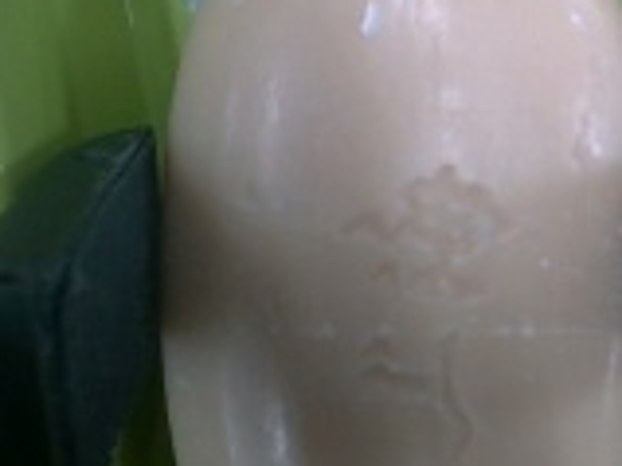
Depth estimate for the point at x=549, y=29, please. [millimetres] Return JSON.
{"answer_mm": 74}

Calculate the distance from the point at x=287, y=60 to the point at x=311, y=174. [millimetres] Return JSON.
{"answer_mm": 10}

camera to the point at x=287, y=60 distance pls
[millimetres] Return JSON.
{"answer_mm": 75}

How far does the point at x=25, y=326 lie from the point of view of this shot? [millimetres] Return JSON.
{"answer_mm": 65}

